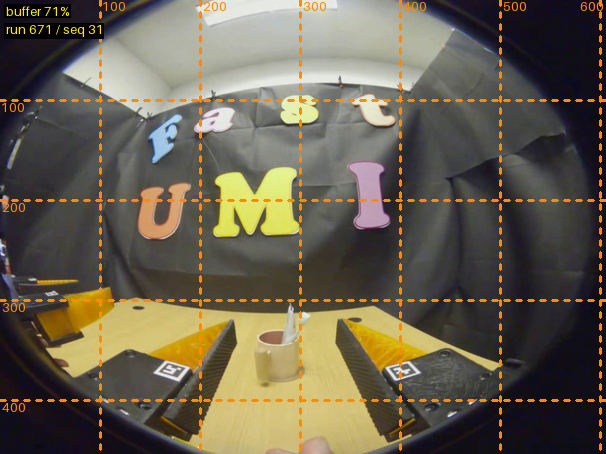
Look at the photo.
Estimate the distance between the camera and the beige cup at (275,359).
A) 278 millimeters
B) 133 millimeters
A)

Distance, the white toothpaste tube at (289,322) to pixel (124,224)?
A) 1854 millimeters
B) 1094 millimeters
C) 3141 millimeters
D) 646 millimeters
B)

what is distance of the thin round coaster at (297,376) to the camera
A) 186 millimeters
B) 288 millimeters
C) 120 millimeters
B)

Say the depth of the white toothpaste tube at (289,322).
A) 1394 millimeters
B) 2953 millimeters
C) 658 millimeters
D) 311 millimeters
D)

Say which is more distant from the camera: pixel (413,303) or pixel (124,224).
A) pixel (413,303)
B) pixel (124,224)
B)

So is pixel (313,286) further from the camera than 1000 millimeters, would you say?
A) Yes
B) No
B)

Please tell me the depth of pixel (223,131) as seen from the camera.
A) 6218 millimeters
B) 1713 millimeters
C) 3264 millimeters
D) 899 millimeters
D)

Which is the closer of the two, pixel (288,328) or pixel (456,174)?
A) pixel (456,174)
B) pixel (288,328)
B)

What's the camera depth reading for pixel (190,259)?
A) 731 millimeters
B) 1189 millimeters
A)

